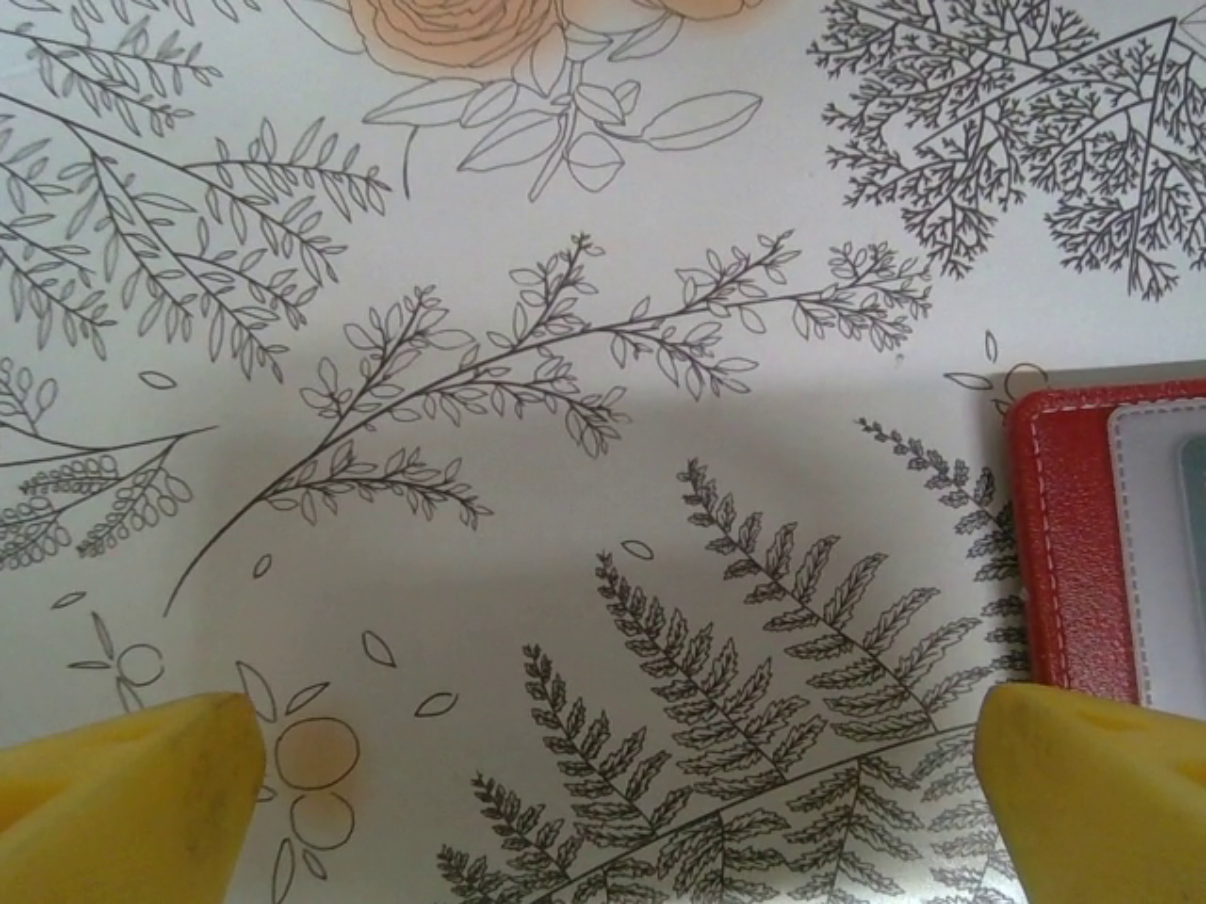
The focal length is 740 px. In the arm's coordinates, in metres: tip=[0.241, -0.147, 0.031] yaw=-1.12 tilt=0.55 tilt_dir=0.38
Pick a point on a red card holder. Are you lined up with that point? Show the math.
Red card holder: pixel (1061, 466)
Where the gripper would land: (616, 688)
Offset right in the image ≈ 0.068 m
Offset up in the image ≈ 0.034 m
Image right, in the arm's axes = (cos(yaw), sin(yaw)) = (cos(-1.12), sin(-1.12)) = (0.436, -0.900)
Image up, in the arm's axes = (-sin(yaw), cos(yaw)) = (0.900, 0.436)
Move = offset right * image right + offset up * image up = 0.068 * (0.436, -0.900) + 0.034 * (0.900, 0.436) = (0.060, -0.046) m
Target = tip + move = (0.241, -0.147) + (0.060, -0.046) = (0.301, -0.193) m
Distance to move = sqrt(0.060^2 + (-0.046)^2) = 0.076 m
Lined up (within 0.02 m)? 0.076 >= 0.02, so no
